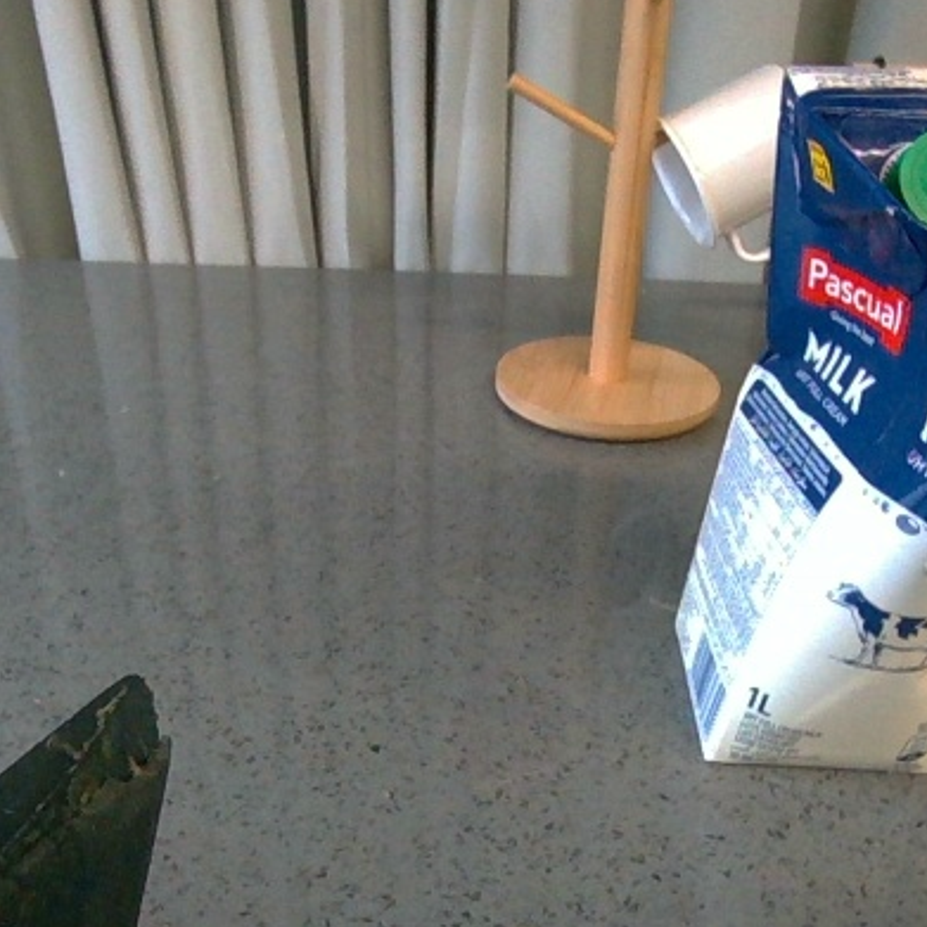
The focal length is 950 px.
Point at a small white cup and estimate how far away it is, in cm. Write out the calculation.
Location: (714, 167)
Edges: (706, 246), (721, 87)
Apparent size = sqrt((721 - 706)^2 + (246 - 87)^2) = 160 px
Real size ≈ 7.6 cm
Depth = focal length * real size / apparent size = 950 * 7.6 / 160 = 45.1 cm
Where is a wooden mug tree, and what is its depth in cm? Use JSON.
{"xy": [603, 387], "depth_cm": 52.6}
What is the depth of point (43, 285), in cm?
68.9
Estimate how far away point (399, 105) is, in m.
0.686
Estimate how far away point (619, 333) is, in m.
0.520
